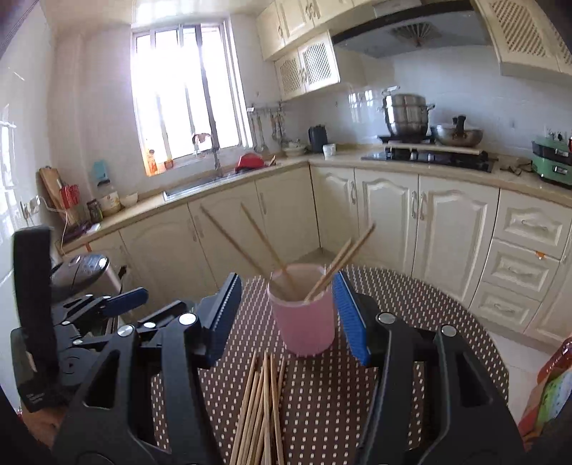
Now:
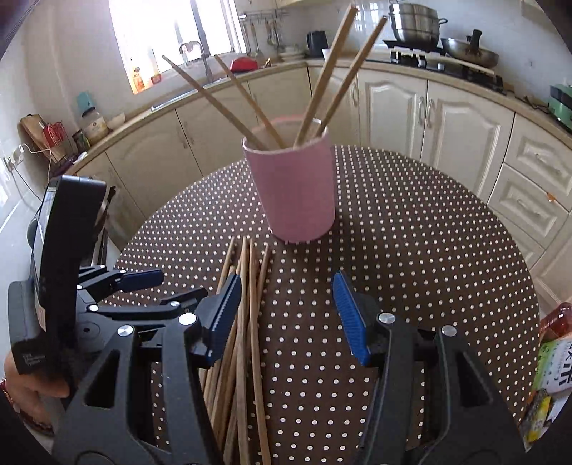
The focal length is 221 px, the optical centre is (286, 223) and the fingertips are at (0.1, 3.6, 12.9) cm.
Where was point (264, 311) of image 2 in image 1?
[283, 404]
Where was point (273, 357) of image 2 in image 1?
[290, 433]
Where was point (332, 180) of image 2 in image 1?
[333, 312]
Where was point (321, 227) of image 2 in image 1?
[324, 342]
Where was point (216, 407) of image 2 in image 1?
[249, 462]
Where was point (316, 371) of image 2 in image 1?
[321, 441]
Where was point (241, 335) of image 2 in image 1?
[266, 419]
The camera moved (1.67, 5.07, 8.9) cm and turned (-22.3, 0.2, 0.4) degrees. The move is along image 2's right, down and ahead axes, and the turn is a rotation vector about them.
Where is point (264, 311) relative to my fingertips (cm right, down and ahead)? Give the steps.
Match in image 1: (283, 404)
Lens distortion: large, but it mostly cancels out here
Without the rotation = (283, 404) rotated by (22.3, -0.2, -0.4) degrees = (284, 291)
Parallax in x = 284 - 264 = 20 px
Pixels from centre = 284 - 286 = -2 px
Depth = (focal length * move right - pixels from centre * move ahead) / parallax = (221 * 1.67 - (-2) * 8.9) / 20 = (369.07 - (-17.8)) / 20 = 386.87 / 20 = 19.3 cm
Right of the camera ~ -2.0 cm
Down from the camera ~ 8.2 cm
From the fingertips = (right, down, depth) - fingertips = (-2.0, 8.2, 19.3) - (0.1, 3.6, 12.9) = (-2.1, 4.6, 6.4) cm
Would the fingertips close on that exact spot? no
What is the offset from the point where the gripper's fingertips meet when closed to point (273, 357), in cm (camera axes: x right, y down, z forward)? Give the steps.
Match in image 1: (290, 433)
Lens distortion: too large to triangulate
Estimated depth ~ 16.4 cm
Right of the camera ~ -1.1 cm
Down from the camera ~ 11.4 cm
From the fingertips = (right, down, depth) - fingertips = (-1.1, 11.4, 16.4) - (0.1, 3.6, 12.9) = (-1.2, 7.8, 3.5) cm
Would the fingertips close on that exact spot? no
